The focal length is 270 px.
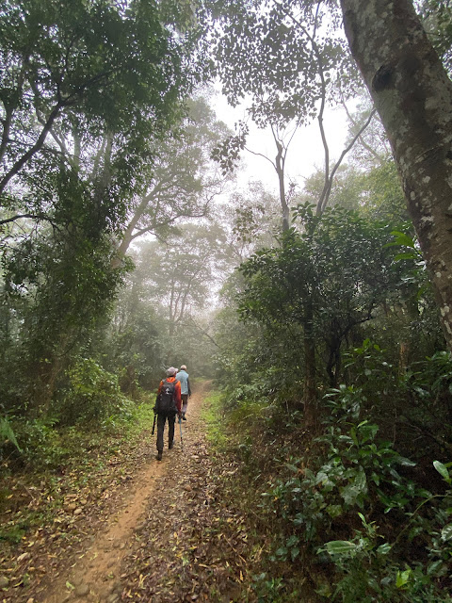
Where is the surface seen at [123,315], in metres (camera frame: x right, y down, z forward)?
(-6.59, 0.88, 17.20)

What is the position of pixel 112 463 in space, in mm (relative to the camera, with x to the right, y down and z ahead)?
(-2362, 3362, 5551)

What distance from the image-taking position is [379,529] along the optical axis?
2.62 meters

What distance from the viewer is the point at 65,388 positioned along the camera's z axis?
6.90 m

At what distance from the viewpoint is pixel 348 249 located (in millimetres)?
4316

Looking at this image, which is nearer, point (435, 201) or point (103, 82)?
point (435, 201)

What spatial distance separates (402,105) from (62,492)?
6395 mm

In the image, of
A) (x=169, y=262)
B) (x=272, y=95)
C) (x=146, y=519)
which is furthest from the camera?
(x=169, y=262)

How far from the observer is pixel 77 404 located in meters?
6.98

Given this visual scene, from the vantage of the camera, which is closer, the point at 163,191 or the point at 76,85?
the point at 76,85

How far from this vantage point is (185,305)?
28672mm

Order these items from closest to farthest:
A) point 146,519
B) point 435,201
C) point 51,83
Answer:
point 435,201, point 146,519, point 51,83

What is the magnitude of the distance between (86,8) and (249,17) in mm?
3799

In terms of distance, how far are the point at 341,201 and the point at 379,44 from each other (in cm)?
1292

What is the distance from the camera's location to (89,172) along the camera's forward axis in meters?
6.65

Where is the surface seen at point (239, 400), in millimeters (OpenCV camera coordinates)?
(441, 3208, 8609)

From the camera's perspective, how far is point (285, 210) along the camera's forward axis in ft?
22.0

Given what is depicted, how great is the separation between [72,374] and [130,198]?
16.0 feet

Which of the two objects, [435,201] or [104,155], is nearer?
[435,201]

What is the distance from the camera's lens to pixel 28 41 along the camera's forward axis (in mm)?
4566

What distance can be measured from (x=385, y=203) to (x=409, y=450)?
778cm

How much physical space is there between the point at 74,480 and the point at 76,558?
176 centimetres

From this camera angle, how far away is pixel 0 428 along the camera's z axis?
4.00m
